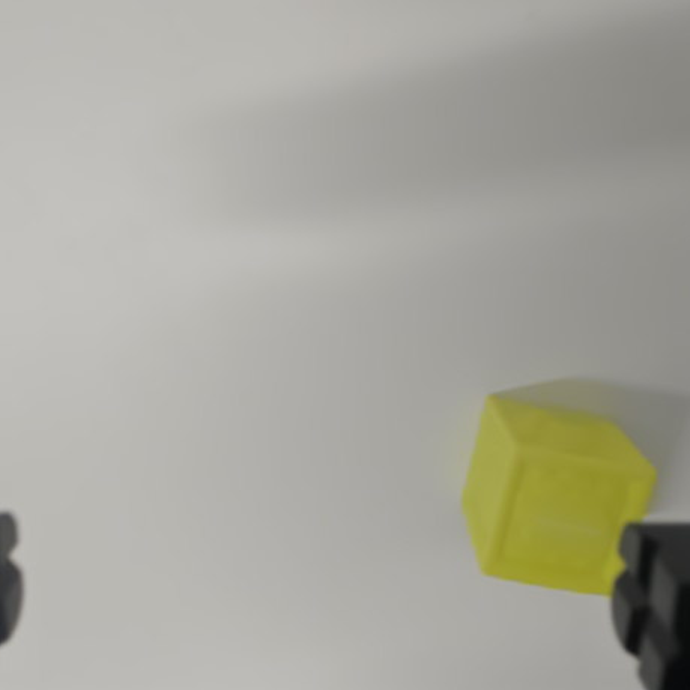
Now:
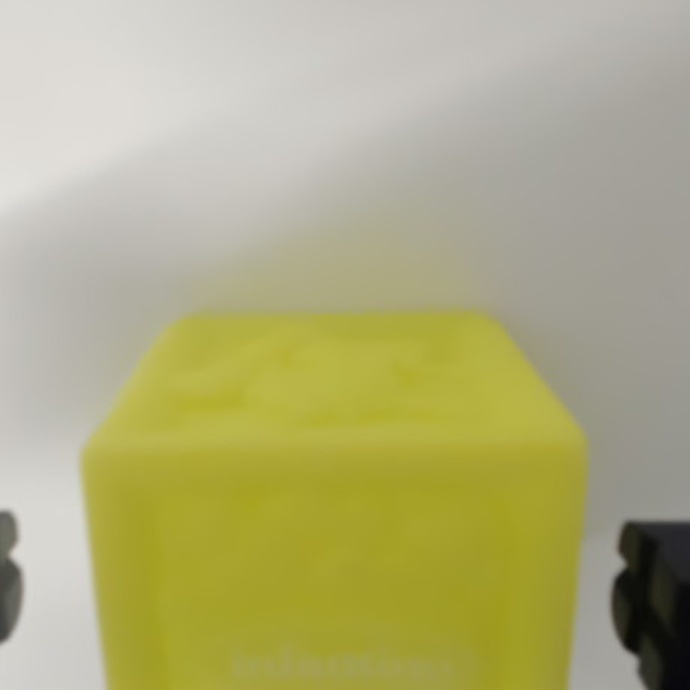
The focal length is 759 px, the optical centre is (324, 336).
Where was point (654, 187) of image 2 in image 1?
[681, 383]
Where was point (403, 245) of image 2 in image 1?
[582, 385]
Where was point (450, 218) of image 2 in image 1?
[603, 379]
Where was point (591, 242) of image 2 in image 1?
[653, 398]
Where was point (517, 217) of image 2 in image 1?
[628, 384]
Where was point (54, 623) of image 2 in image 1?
[396, 508]
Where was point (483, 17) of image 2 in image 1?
[632, 313]
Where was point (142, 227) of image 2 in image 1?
[485, 359]
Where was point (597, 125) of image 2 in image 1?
[665, 357]
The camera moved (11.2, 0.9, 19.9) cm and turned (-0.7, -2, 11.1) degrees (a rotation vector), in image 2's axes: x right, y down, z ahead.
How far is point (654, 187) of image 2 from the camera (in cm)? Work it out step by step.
Same point in image 1: (681, 383)
Lens distortion: small
Without the rotation = (681, 383) rotated by (0.7, 2, -11.1) degrees = (715, 301)
Shift in y = 301 - 187 = 114 px
Pixels from centre = 301 - 336 = -35 px
Depth = (focal length · move down - pixels from centre · move ahead) / shift = (759 · 0.9 - (-35) · 19.9) / 114 = (683.1 - (-696.5)) / 114 = 1379.6 / 114 = 12.1 cm
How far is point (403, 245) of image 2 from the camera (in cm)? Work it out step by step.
Same point in image 1: (582, 385)
Lens distortion: small
Without the rotation = (582, 385) rotated by (0.7, 2, -11.1) degrees = (615, 323)
Shift in x = 615 - 403 = 212 px
Pixels from centre = 615 - 324 = 291 px
Depth = (focal length · move right - pixels from centre · move ahead) / shift = (759 · 11.2 - 291 · 19.9) / 212 = (8500.8 - 5790.9) / 212 = 2709.9 / 212 = 12.8 cm
